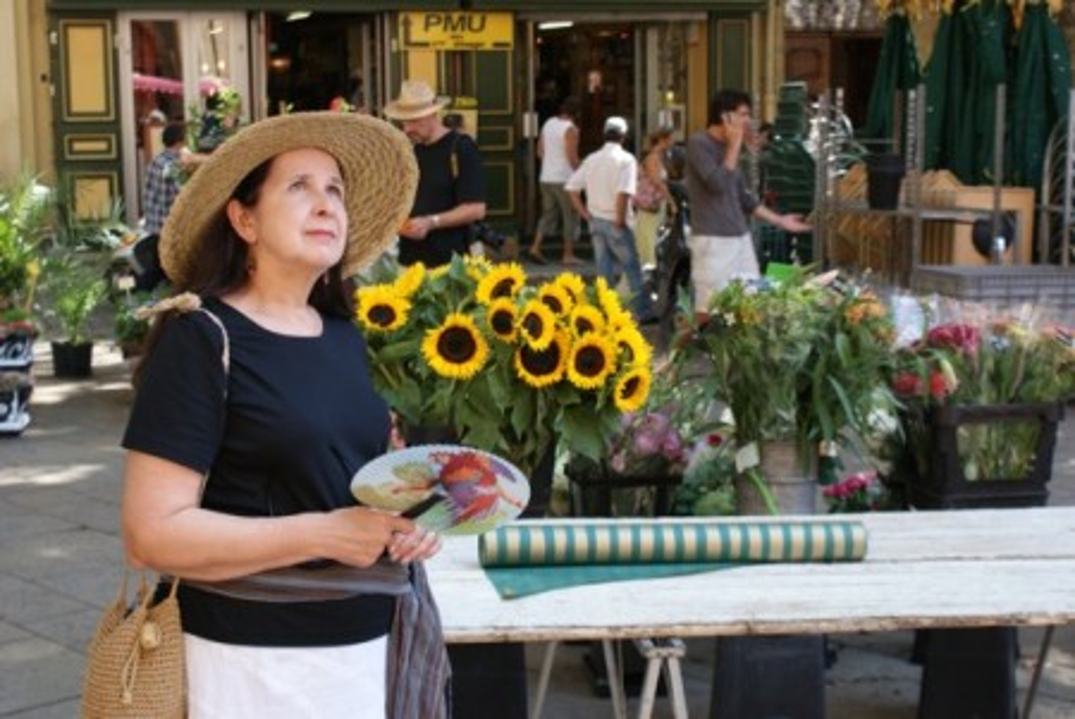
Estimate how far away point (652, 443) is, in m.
5.191
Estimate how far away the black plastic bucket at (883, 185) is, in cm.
1263.3
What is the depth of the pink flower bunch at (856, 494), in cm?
560.2
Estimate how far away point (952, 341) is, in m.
5.188
